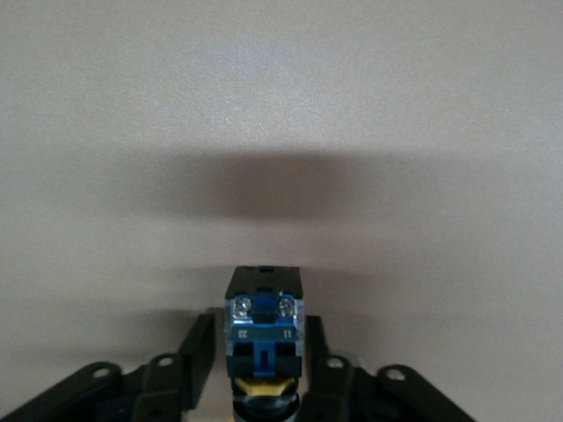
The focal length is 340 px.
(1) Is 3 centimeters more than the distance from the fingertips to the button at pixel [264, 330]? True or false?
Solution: False.
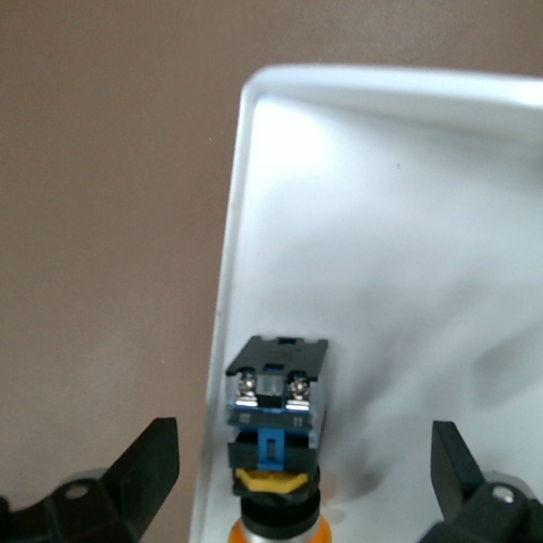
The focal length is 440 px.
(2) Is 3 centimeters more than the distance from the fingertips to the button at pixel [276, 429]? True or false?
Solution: True.
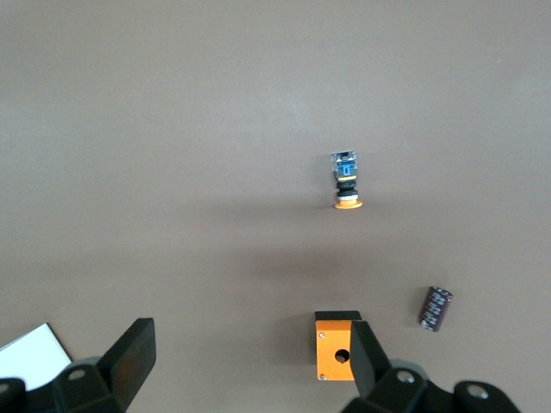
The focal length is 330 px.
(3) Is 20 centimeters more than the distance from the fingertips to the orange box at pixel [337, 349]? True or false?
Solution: False.
